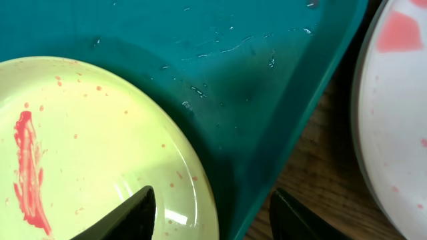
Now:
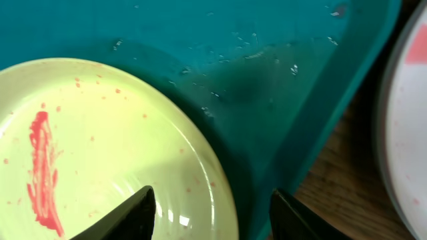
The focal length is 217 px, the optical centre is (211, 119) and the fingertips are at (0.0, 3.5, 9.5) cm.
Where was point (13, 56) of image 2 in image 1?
out of view
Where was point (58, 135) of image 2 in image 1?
[42, 134]
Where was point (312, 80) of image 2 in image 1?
[289, 71]
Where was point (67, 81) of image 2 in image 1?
[48, 79]
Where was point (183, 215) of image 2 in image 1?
[168, 209]
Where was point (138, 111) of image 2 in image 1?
[120, 107]
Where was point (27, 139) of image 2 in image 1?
[12, 138]
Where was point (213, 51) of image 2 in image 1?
[191, 45]
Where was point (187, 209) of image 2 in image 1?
[170, 203]
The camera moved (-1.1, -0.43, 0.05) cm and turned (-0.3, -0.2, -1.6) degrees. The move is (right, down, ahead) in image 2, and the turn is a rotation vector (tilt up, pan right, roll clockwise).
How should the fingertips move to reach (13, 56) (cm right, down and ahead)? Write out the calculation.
Match in image 1: out of view, so can't triangulate
Depth ≈ 13.8 cm
Right of the camera = (x - centre x) × depth / focal length = (13 - 211) × 13.8 / 217 = -12.6 cm
Down from the camera = (y - centre y) × depth / focal length = (56 - 119) × 13.8 / 217 = -4.0 cm
Offset = (right, down, depth) - fingertips = (-12.6, -4.0, 13.8) - (0.0, 3.5, 9.5) = (-12.6, -7.5, 4.3) cm
Between the fingers? no
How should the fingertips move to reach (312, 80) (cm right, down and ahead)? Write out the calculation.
Match in image 1: (289, 71)
Lens distortion: small
Without the rotation = (289, 71) rotated by (0.3, 0.2, 1.6) degrees = (291, 72)
Shift in x = 291 - 312 = -21 px
Pixels from centre = 291 - 211 = 80 px
Depth = (focal length × move right - pixels from centre × move ahead) / shift = (217 × (-1.1) - 80 × 0.05) / (-21) = (-238.7 - 4) / (-21) = -242.7 / (-21) = 11.6 cm
Right of the camera = (x - centre x) × depth / focal length = (312 - 211) × 11.6 / 217 = 5.4 cm
Down from the camera = (y - centre y) × depth / focal length = (80 - 119) × 11.6 / 217 = -2.1 cm
Offset = (right, down, depth) - fingertips = (5.4, -2.1, 11.6) - (0.0, 3.5, 9.5) = (5.4, -5.6, 2.1) cm
Between the fingers? no
